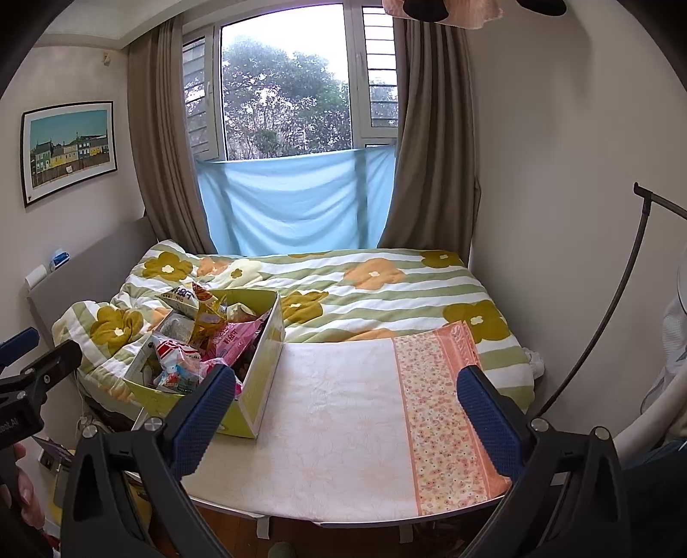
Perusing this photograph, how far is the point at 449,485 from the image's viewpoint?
28.7 cm

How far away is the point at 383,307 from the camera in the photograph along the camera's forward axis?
1.006 meters

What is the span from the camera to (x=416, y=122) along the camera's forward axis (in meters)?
1.135

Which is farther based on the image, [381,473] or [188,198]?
[188,198]

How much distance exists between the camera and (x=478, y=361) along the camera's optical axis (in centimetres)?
44.4

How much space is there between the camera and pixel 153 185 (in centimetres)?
127.8

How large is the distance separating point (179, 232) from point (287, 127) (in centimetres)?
97.4

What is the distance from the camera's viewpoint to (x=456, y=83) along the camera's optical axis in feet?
3.264

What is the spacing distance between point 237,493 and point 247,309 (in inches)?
14.49

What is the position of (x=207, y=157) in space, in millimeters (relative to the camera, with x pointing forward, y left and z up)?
(1416, 913, 905)

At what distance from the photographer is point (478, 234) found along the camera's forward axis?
1.314 metres

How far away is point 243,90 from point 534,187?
170.3 centimetres

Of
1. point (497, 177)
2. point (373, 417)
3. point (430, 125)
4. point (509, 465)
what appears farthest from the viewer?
point (430, 125)

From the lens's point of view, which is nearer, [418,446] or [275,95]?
[418,446]

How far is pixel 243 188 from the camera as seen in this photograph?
60.25 inches

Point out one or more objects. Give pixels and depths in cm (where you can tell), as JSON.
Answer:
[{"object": "black curved stand", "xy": [605, 318]}, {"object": "pink packet", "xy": [232, 339], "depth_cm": 44.6}, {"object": "green-striped flower quilt", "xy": [387, 292], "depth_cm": 109.6}, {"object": "orange flowered strip", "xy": [442, 412], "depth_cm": 40.6}, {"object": "small cloth-covered table", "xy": [344, 429], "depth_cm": 39.6}, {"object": "yellow-green cardboard box", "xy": [264, 369], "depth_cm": 44.6}]

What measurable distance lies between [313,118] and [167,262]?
121.4cm

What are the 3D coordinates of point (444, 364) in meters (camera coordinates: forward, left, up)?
(0.508, -0.207, -0.147)
